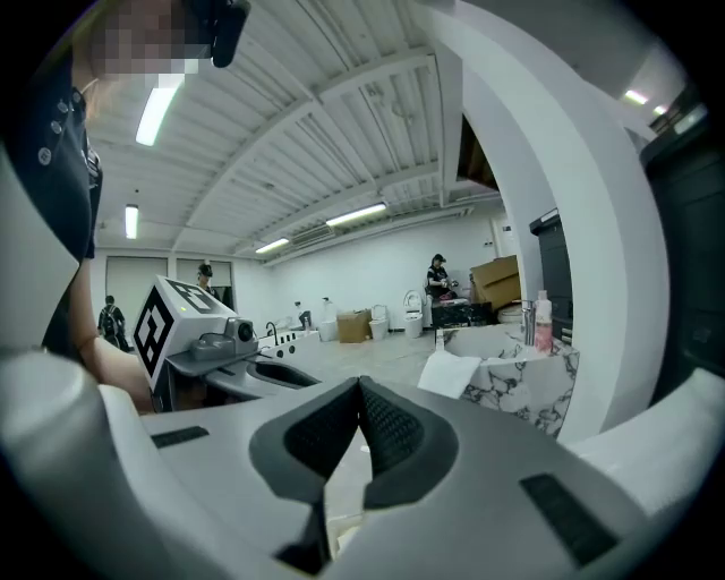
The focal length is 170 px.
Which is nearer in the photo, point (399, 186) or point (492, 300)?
point (492, 300)

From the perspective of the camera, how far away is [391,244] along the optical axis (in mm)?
3929

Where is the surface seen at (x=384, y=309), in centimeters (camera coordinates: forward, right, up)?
(396.3, 54.5, -34.7)

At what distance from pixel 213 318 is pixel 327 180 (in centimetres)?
295.0

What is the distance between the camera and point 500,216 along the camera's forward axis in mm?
2981

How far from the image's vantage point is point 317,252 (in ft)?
15.312

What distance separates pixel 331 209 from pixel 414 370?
9.926 feet

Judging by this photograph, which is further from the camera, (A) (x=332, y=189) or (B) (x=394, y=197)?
(B) (x=394, y=197)

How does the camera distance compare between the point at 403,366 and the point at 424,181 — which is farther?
the point at 424,181

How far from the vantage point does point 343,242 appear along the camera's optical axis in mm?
4372

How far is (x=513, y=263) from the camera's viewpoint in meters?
1.277

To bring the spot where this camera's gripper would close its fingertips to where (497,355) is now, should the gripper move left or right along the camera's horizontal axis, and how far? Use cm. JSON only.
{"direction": "right", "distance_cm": 66.8}

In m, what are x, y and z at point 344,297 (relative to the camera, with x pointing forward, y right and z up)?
(4.407, -0.422, -0.062)

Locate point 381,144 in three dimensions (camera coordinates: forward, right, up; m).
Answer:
(1.751, 0.253, 1.908)

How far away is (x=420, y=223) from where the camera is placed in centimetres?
364.9

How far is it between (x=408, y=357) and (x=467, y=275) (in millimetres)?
2239

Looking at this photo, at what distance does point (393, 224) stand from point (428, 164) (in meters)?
1.637

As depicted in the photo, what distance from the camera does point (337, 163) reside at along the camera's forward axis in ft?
6.635

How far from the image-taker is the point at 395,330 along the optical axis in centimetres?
393.8

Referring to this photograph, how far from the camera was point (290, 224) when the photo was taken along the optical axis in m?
3.235

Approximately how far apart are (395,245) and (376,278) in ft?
2.965

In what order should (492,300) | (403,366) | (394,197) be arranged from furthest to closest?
(394,197) → (403,366) → (492,300)

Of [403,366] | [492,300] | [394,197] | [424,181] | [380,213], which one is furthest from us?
[380,213]

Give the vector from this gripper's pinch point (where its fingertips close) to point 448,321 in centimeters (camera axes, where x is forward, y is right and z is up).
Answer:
(120.4, 71.9, -16.2)

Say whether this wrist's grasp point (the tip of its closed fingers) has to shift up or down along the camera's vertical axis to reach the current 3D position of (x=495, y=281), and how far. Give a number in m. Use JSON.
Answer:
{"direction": "up", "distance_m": 0.176}

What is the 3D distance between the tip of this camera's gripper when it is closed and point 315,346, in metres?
2.591

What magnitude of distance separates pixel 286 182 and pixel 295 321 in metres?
3.628
